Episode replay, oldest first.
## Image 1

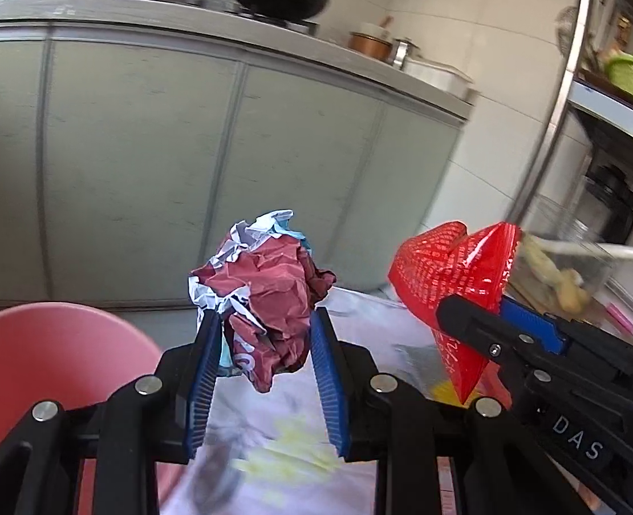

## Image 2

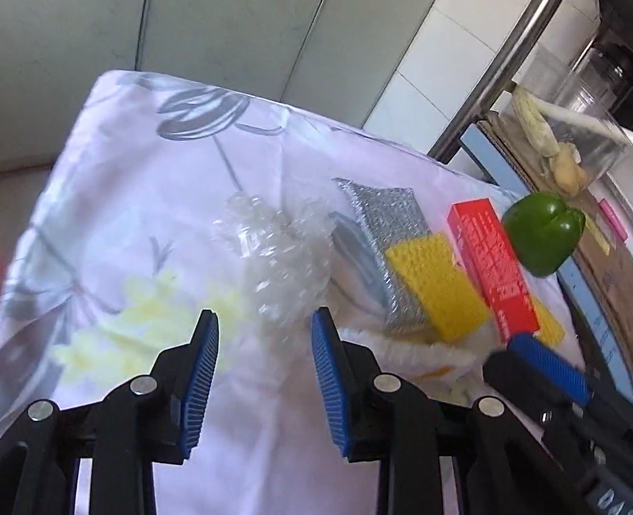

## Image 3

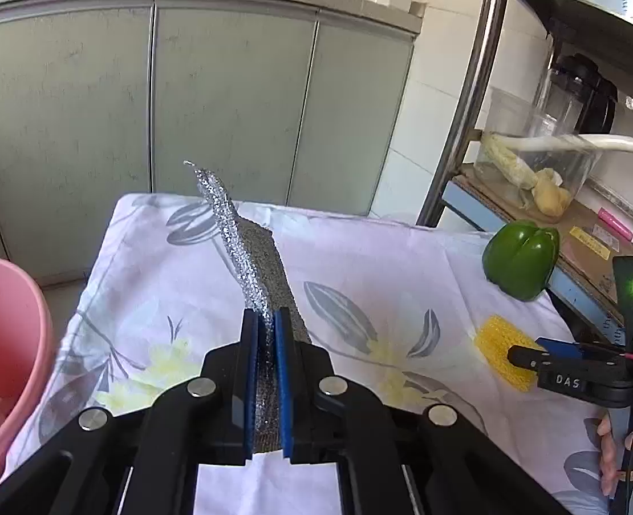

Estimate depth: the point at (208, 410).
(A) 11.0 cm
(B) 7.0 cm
(B) 7.0 cm
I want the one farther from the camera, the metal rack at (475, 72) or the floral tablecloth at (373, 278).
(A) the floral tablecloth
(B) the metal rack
(B) the metal rack
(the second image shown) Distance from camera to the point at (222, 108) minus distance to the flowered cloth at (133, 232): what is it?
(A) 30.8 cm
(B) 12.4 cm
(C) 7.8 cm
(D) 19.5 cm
(C) 7.8 cm
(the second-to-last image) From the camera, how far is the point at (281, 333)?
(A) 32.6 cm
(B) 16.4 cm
(B) 16.4 cm
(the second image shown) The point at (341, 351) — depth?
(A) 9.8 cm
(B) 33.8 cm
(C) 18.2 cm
(A) 9.8 cm
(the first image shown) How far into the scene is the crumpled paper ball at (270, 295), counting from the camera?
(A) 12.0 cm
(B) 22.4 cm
(A) 12.0 cm
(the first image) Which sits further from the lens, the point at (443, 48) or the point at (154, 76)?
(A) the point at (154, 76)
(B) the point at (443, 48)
(B) the point at (443, 48)
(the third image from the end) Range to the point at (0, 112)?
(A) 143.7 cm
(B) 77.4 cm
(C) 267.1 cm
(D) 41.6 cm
(D) 41.6 cm
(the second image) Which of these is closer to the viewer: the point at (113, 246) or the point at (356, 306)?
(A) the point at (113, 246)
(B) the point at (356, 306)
(A) the point at (113, 246)
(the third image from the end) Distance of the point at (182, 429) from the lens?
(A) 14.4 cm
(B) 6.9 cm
(B) 6.9 cm
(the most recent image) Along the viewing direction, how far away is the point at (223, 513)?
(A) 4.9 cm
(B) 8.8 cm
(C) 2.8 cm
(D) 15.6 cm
(D) 15.6 cm
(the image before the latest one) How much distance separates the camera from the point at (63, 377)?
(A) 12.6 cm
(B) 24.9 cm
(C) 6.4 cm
(A) 12.6 cm
